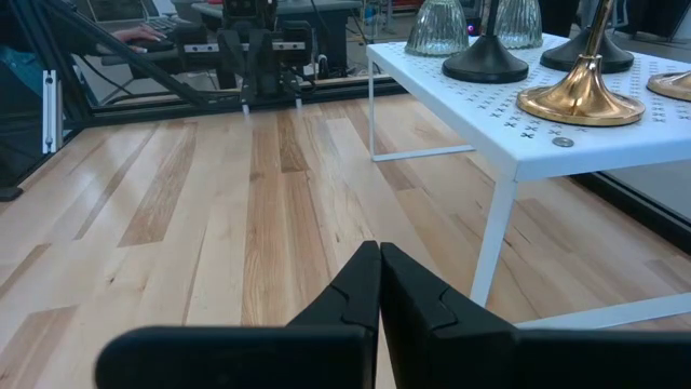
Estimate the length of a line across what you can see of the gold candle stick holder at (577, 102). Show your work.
Physical span ~ 4.7 cm
Opposite edges: (575, 62), (639, 119)
Span in pixels = sqrt((639 - 575)**2 + (119 - 62)**2) = 86 px
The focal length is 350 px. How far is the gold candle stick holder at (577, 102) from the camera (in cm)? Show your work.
Depth = focal length * physical span / span in pixels = 350 * 4.7 / 86 = 19.1 cm
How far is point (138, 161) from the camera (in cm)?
53.3
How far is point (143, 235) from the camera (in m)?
0.379
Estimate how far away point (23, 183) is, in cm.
49.1
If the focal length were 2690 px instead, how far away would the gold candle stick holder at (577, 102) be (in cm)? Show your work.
Depth = focal length * physical span / span in pixels = 2690 * 4.7 / 86 = 147.0 cm
